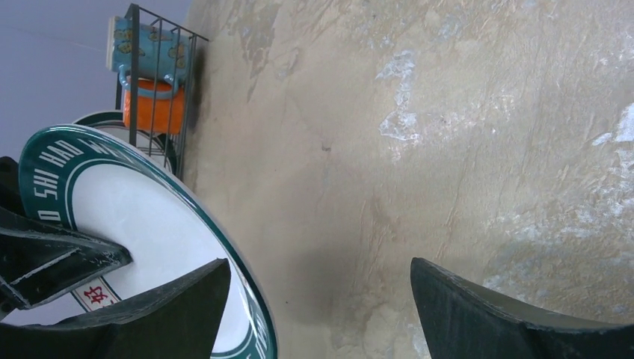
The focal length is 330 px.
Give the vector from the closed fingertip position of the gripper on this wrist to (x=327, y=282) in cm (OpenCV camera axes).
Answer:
(0.6, 4.4, 11.7)

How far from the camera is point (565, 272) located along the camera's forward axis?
13.3 cm

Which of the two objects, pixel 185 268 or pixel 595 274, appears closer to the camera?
pixel 595 274

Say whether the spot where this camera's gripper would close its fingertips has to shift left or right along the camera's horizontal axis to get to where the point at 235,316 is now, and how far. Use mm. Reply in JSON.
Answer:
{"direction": "left", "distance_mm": 51}

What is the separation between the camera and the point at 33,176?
203 millimetres

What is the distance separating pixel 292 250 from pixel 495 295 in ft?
0.75

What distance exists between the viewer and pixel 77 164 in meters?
0.19

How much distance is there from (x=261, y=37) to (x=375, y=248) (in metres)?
0.29

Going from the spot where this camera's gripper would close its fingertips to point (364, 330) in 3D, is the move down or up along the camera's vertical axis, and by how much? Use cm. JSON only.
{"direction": "down", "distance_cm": 6.7}

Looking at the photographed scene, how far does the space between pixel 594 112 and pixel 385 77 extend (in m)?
0.12

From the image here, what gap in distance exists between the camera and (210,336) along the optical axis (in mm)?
117

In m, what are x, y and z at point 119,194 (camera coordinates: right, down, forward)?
(-0.129, 0.007, 0.203)

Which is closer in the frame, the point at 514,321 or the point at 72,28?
the point at 514,321

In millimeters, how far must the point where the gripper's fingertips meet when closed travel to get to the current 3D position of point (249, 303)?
49

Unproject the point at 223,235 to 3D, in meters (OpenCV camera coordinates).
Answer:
(-0.043, 0.023, 0.143)

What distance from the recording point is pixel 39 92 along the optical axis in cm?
73.2

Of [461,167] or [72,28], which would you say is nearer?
[461,167]

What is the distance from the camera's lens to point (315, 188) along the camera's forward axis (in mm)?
281

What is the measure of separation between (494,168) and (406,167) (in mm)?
55

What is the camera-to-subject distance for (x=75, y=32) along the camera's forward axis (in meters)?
0.75

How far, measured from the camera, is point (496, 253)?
15.6 centimetres

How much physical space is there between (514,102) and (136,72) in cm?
50.4

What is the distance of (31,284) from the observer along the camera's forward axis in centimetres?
22.5

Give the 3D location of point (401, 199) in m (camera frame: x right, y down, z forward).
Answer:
(0.049, 0.010, 0.204)

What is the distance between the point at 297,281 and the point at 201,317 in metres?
0.20

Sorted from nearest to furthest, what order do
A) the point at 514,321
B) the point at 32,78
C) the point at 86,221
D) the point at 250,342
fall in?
1. the point at 514,321
2. the point at 250,342
3. the point at 86,221
4. the point at 32,78

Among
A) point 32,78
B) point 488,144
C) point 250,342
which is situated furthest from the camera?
point 32,78
